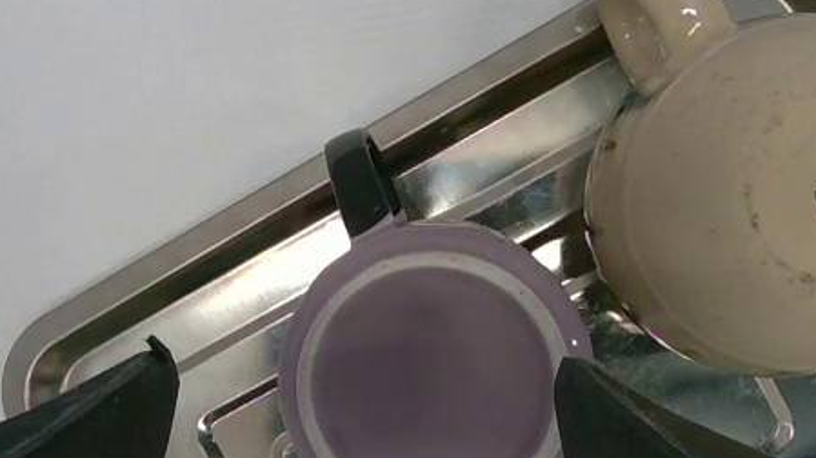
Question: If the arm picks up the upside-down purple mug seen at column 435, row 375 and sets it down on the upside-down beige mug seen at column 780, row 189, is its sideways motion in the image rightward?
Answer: yes

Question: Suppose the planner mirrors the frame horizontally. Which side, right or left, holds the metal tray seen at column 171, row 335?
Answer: right

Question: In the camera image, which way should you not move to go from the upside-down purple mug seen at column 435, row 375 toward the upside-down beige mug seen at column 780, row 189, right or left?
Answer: left

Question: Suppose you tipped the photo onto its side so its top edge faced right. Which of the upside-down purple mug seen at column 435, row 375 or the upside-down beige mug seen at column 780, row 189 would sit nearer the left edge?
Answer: the upside-down purple mug

